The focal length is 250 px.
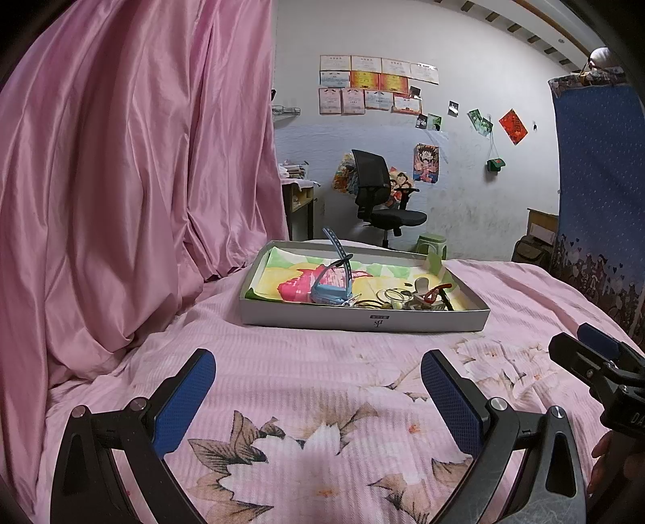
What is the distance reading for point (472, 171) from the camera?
84.93 inches

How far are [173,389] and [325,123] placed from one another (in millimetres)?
2654

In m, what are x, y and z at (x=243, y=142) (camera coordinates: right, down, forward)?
(-0.377, -0.697, 1.072)

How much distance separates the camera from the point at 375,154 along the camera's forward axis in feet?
6.931

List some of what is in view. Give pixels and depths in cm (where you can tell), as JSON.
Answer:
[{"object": "pink satin curtain", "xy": [133, 181], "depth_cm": 34.2}, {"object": "black office chair", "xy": [383, 193]}, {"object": "red bracelet", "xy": [431, 298]}, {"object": "light blue watch", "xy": [332, 288], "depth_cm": 37.6}, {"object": "blue hanging cloth", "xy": [600, 181]}, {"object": "shallow grey box tray", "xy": [363, 320], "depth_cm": 31.2}]

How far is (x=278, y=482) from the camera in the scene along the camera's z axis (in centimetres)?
11.8

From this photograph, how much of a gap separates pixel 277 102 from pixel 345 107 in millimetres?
727

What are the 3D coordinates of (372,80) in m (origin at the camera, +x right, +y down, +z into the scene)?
(0.564, -2.071, 1.898)

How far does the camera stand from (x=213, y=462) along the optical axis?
125 millimetres

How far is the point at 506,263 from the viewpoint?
2.176 feet

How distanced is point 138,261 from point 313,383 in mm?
396

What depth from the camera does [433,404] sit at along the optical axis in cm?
18.9

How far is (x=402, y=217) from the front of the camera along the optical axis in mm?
1858

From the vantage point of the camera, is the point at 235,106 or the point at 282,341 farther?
the point at 235,106

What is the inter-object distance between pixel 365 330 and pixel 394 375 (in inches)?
3.67

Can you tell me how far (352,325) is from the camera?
0.315m

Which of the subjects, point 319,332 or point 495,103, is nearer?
point 319,332
